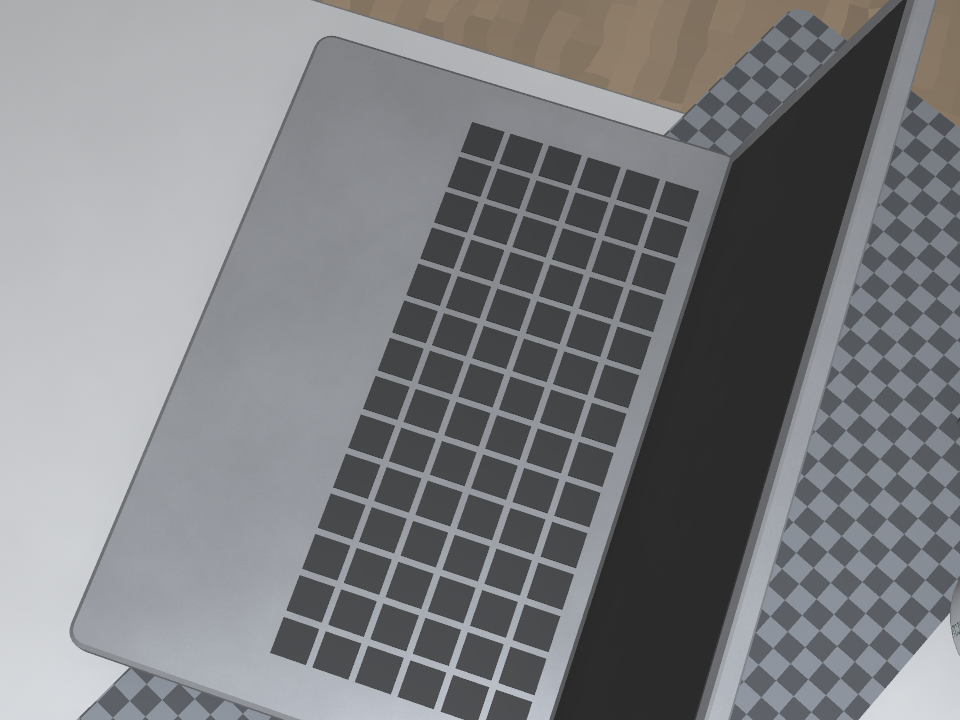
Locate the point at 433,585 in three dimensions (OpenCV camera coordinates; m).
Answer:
(-0.020, 0.096, 0.722)

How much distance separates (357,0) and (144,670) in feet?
3.266

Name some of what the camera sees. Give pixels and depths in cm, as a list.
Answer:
- laptop (499, 400): 75.0 cm

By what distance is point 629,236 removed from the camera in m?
0.775

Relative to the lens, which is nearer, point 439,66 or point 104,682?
point 104,682

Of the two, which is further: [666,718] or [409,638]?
[409,638]

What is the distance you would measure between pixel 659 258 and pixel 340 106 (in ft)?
0.548

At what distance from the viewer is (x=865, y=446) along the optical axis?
755mm

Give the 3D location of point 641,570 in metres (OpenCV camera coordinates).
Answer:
(0.063, 0.082, 0.656)

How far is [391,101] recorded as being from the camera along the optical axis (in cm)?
79.9

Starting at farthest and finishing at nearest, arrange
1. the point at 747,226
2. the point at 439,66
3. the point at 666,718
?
the point at 439,66
the point at 747,226
the point at 666,718

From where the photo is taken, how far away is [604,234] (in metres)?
0.775

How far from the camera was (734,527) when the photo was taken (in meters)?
0.567

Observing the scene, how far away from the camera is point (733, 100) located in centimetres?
81.2

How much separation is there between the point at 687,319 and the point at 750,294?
84 mm

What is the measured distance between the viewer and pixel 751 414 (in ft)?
1.964

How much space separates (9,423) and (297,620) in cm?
16.3

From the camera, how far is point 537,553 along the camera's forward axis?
72.7 centimetres
